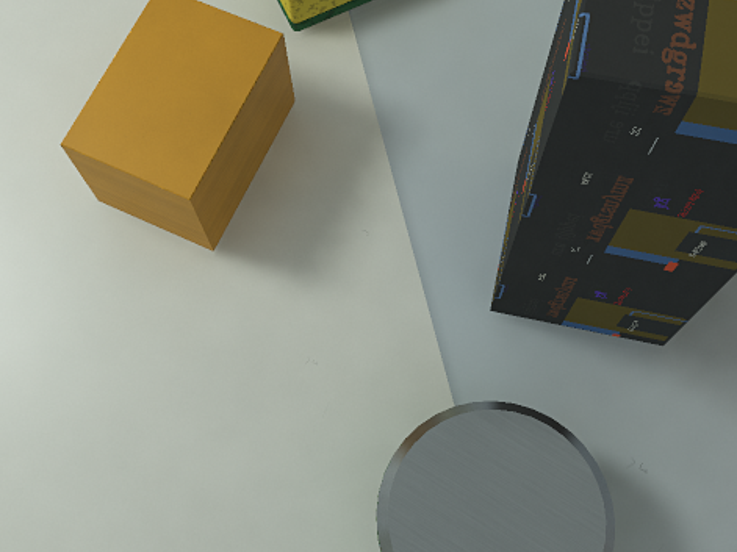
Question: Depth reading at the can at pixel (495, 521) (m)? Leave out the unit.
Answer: 0.357

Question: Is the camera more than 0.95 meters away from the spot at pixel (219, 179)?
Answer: no

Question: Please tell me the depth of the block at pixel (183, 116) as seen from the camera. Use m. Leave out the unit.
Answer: 0.388

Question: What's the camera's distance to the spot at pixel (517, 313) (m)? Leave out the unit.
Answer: 0.415

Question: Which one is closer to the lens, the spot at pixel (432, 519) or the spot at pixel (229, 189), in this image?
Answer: spot at pixel (432, 519)

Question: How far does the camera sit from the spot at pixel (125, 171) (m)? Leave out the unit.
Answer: 0.381

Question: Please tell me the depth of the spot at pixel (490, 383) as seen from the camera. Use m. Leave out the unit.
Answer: 0.410

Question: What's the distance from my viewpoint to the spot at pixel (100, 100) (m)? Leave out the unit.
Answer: 0.391

